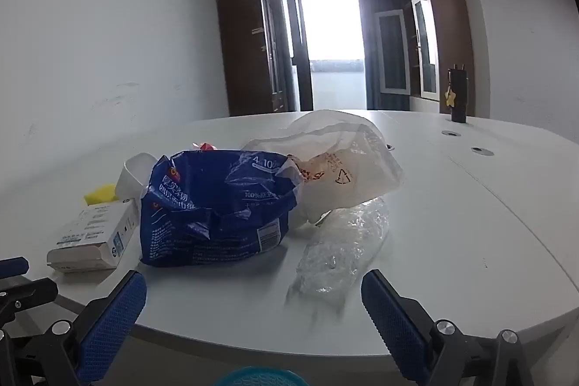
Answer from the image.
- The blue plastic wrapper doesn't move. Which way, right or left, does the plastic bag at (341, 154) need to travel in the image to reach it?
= left
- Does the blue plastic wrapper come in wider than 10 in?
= no
